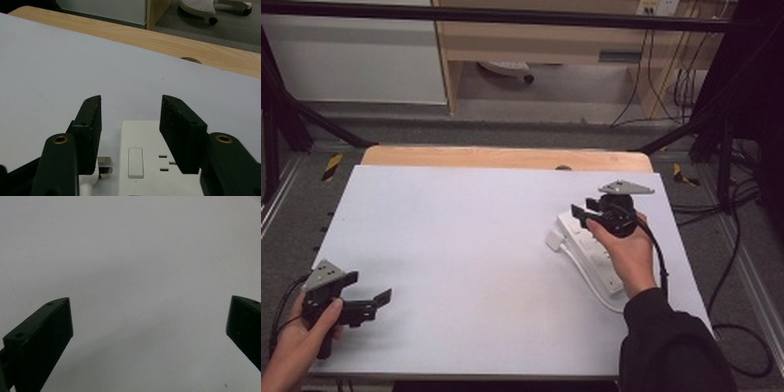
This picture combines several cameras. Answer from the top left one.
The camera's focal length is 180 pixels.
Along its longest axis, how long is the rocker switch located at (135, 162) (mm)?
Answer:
28 millimeters, roughly.
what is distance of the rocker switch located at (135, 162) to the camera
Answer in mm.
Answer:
Depth: 170 millimeters.
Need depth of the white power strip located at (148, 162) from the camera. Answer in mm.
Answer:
About 170 millimeters from the camera.
